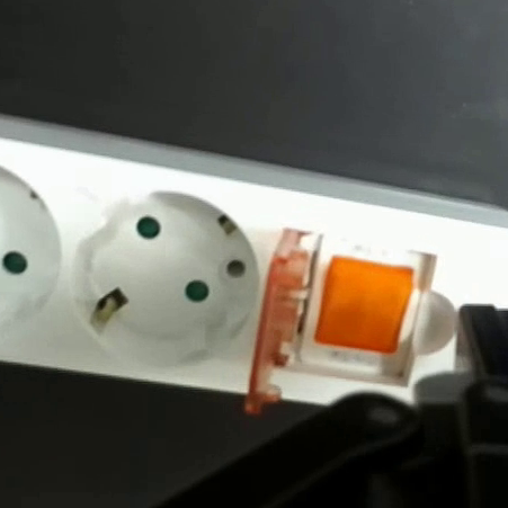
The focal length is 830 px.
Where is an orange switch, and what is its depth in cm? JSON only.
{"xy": [368, 287], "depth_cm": 18.6}
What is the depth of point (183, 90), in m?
0.207
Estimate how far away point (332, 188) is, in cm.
19.3
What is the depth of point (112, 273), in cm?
19.3
